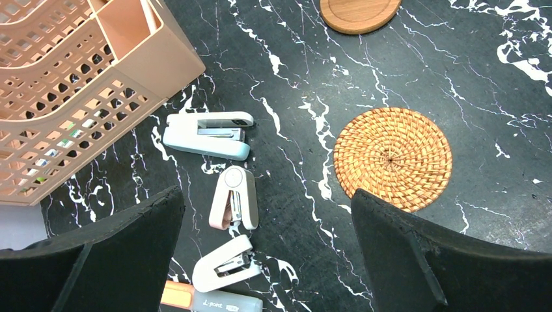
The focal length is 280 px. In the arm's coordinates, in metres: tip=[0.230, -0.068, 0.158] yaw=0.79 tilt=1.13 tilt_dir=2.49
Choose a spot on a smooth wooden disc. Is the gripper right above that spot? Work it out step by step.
Smooth wooden disc: at (355, 16)
Going straight down, the gripper lands at: (306, 208)
Gap right in the picture: about 0.062 m
Gap up in the picture: about 0.210 m
Picture right, in the arm's axes = (cos(yaw), sin(yaw)) = (cos(0.79), sin(0.79)) = (0.704, 0.710)
Picture up, in the arm's axes = (-sin(yaw), cos(yaw)) = (-0.710, 0.704)
Move = gap right * picture right + gap up * picture up = 0.062 * (0.704, 0.710) + 0.210 * (-0.710, 0.704) = (-0.105, 0.192) m
Target = tip + move = (0.230, -0.068) + (-0.105, 0.192) = (0.125, 0.124) m
Length of the move = sqrt((-0.105)^2 + 0.192^2) = 0.219 m
Lined up (within 0.02 m)? 0.219 >= 0.02, so no
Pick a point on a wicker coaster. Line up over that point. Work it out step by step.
Wicker coaster: at (392, 152)
Going straight down, the gripper lands at: (306, 208)
Gap right in the picture: about 0.085 m
Gap up in the picture: about 0.052 m
Picture right, in the arm's axes = (cos(yaw), sin(yaw)) = (cos(0.79), sin(0.79)) = (0.704, 0.710)
Picture up, in the arm's axes = (-sin(yaw), cos(yaw)) = (-0.710, 0.704)
Move = gap right * picture right + gap up * picture up = 0.085 * (0.704, 0.710) + 0.052 * (-0.710, 0.704) = (0.023, 0.097) m
Target = tip + move = (0.230, -0.068) + (0.023, 0.097) = (0.253, 0.029) m
Length of the move = sqrt(0.023^2 + 0.097^2) = 0.100 m
Lined up already (within 0.02 m)? 0.100 >= 0.02, so no
